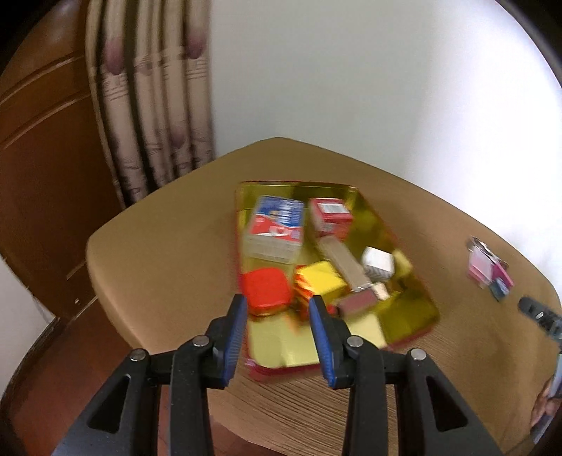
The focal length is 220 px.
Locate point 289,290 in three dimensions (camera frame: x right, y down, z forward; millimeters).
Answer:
(10, 49, 208)

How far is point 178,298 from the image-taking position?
21.3cm

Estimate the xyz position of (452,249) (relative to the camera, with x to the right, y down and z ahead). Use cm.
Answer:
(33.0, 1.7, 31.7)

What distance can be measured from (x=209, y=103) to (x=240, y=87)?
153 millimetres

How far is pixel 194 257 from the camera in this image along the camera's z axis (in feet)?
0.84

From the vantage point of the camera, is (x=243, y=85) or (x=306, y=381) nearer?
(x=306, y=381)

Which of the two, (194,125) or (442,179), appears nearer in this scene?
(442,179)

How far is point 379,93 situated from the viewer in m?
0.43

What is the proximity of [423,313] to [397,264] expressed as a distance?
0.07 m

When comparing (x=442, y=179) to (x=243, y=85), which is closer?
(x=442, y=179)

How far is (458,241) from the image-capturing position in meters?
0.34

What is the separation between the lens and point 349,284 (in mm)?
219

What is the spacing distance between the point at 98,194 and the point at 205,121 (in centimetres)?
47.8

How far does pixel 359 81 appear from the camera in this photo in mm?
439

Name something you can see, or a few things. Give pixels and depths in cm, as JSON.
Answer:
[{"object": "red box", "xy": [330, 214], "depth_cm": 26.2}, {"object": "tan table", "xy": [158, 262], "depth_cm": 24.5}, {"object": "long tan box", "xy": [344, 262], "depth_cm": 24.0}, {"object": "blue-and-red card box", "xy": [277, 225], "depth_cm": 24.9}, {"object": "white box", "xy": [377, 262], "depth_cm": 22.7}, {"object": "gold tray", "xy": [281, 347], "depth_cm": 19.1}]

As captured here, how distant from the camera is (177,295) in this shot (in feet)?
0.71

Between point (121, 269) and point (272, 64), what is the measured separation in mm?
674

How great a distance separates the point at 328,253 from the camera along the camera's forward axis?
0.824 feet
